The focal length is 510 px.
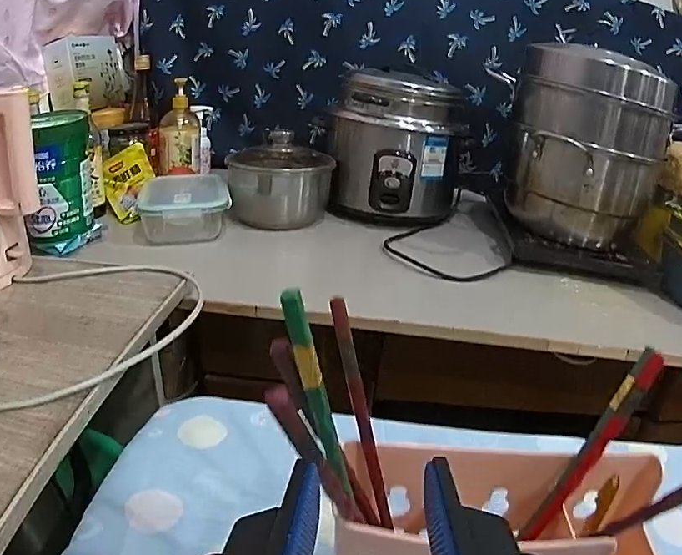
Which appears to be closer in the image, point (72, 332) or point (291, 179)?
point (72, 332)

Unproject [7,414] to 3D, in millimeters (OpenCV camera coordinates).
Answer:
(-283, 105, 354)

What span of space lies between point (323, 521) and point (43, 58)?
97.4cm

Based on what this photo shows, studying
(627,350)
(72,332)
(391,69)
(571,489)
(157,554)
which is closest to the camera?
(571,489)

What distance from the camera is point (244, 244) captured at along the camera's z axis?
77.9 cm

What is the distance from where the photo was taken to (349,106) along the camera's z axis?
84.6 centimetres

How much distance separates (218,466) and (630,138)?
0.72 metres

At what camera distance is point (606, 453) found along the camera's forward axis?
251mm

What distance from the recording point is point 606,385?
732mm

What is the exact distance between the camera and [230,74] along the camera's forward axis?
109.7cm

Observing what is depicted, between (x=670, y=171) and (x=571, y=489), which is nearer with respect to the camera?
(x=571, y=489)

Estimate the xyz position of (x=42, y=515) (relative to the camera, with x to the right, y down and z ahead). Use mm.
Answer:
(-354, 263, 476)

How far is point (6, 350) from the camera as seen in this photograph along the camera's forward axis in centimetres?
43.4

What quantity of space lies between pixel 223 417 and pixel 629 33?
1.10 meters

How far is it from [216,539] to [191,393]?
0.51m

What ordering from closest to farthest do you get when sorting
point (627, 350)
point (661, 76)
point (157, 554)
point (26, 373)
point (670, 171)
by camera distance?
point (157, 554) → point (26, 373) → point (627, 350) → point (661, 76) → point (670, 171)

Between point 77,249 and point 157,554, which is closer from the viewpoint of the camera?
point 157,554

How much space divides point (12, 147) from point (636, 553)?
68.2 cm

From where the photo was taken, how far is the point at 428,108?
0.82 meters

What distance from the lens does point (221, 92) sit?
3.690 ft

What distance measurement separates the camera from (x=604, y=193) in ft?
2.35

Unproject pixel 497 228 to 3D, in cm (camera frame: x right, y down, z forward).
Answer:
(30.2, -10.0, 96.6)

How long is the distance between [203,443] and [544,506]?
0.31 metres
